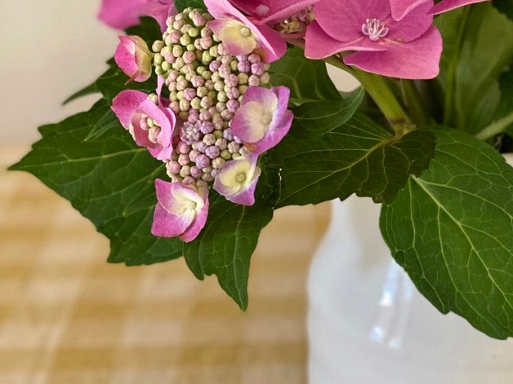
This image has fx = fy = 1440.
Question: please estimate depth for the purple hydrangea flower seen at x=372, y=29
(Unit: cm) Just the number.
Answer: 51

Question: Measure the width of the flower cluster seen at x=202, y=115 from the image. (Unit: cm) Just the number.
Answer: 8

